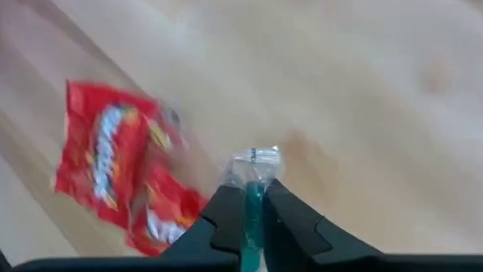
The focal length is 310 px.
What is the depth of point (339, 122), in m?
0.150
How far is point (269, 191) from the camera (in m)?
0.093
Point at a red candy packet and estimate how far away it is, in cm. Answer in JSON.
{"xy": [110, 114], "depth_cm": 18.9}
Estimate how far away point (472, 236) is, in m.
0.131
